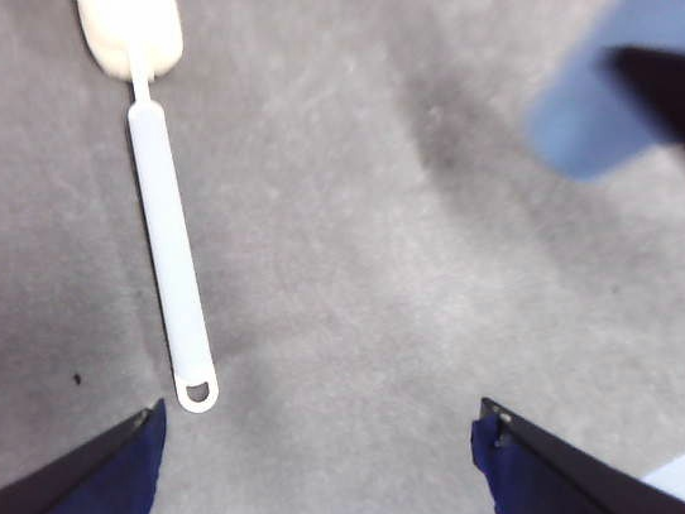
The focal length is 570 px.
Please report the distance between the fingertips and the brush seen at column 167, row 253.
Answer: 181mm
